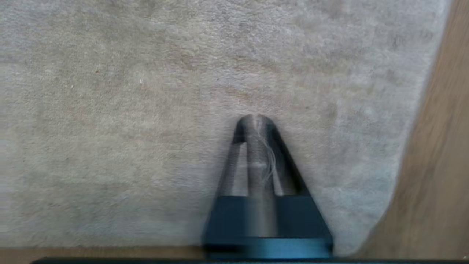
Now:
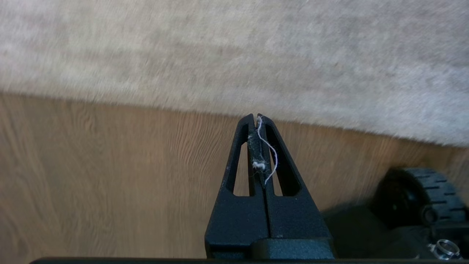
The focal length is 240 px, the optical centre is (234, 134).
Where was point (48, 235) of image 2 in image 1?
out of view
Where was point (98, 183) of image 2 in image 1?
out of view
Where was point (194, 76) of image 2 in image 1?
[78, 212]
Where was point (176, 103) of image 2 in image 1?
[57, 241]
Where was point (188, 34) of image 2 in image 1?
[68, 174]
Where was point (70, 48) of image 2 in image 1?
out of view
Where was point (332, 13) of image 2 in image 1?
[211, 149]
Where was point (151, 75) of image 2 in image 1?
[25, 215]
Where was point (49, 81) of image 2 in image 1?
out of view
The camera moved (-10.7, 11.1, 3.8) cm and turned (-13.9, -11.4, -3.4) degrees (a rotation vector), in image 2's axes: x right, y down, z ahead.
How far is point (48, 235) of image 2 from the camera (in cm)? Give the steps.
In image 1: out of view, so can't triangulate
Depth ≈ 60.3 cm
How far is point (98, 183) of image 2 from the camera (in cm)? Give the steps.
In image 1: out of view, so can't triangulate
Depth ≈ 52.7 cm
